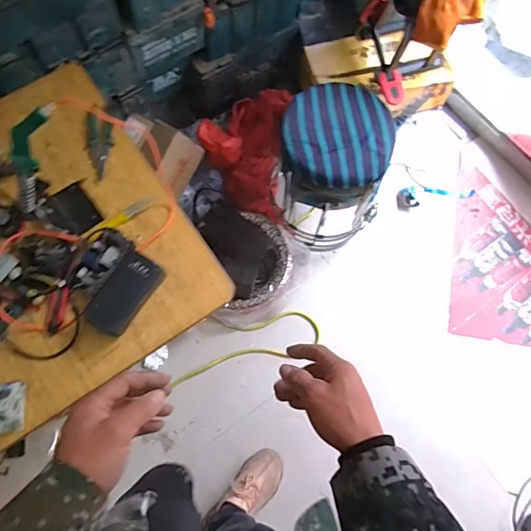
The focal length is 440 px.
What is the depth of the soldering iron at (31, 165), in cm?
76.7
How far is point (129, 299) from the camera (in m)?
0.795
